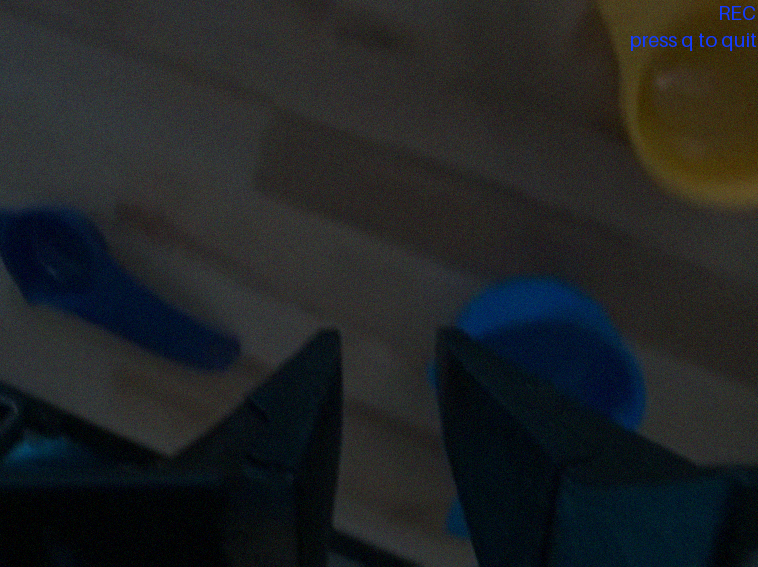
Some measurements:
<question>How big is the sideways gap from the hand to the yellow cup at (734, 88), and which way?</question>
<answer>124 millimeters right</answer>
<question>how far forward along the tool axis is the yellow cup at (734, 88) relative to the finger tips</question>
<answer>104 millimeters</answer>
